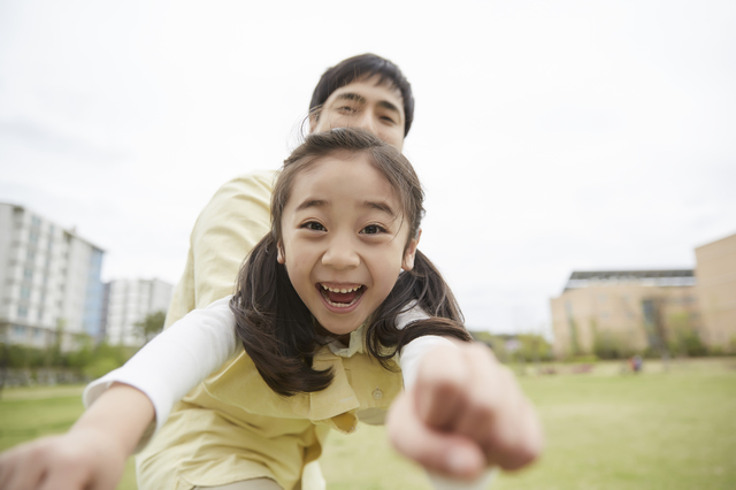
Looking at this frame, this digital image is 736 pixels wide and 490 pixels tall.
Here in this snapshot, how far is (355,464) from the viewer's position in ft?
17.0

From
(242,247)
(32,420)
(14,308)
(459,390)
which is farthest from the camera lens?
(14,308)

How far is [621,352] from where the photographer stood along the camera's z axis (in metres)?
28.8

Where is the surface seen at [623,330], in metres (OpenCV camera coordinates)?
(18.96, 6.35, 31.52)

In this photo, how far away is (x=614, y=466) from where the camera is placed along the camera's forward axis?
16.5ft

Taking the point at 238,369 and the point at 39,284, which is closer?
the point at 238,369

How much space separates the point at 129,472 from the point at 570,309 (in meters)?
38.6

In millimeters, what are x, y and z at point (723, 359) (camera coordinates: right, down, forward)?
(21132, 6794, 25250)

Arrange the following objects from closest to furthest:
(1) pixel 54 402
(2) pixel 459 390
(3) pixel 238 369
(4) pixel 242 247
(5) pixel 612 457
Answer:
(2) pixel 459 390
(3) pixel 238 369
(4) pixel 242 247
(5) pixel 612 457
(1) pixel 54 402

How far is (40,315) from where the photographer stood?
33.1 meters

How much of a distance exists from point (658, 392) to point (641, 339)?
23905 mm

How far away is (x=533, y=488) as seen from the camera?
4355 mm

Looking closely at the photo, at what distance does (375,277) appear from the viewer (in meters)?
0.93

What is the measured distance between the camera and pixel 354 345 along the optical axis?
105 cm

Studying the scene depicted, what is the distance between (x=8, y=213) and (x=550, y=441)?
122ft

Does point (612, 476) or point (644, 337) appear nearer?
point (612, 476)

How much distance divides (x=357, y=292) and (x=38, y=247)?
1602 inches

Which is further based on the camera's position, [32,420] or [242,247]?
[32,420]

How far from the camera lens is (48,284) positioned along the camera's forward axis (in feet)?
112

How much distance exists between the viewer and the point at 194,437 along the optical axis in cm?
120

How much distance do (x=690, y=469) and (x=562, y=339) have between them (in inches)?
1322

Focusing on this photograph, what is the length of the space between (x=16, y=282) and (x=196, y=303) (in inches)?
1547

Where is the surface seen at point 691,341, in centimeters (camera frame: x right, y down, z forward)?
(2103, 624, 2762)
